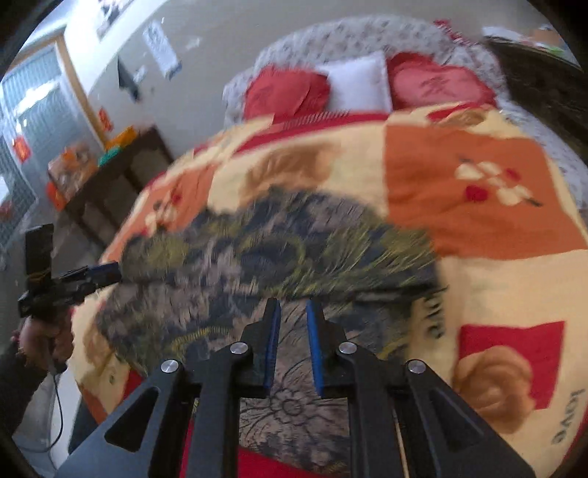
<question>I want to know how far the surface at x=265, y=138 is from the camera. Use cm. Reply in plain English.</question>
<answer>In camera coordinates, the surface at x=265, y=138 has a depth of 44.5 cm.</answer>
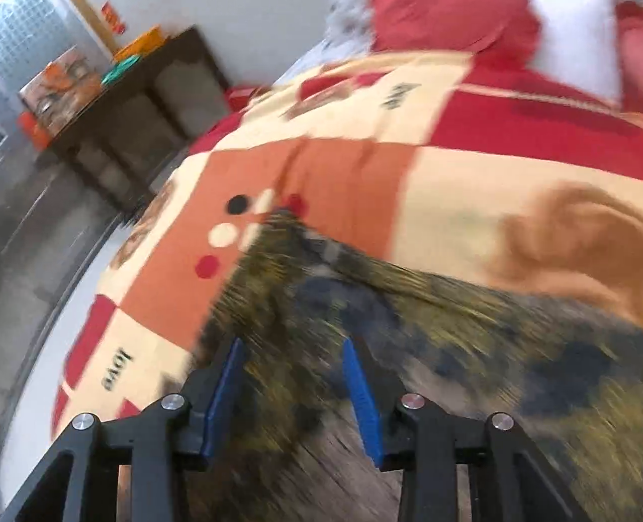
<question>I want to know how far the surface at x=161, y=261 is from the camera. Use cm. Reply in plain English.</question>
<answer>In camera coordinates, the surface at x=161, y=261 has a depth of 35.6 cm.</answer>
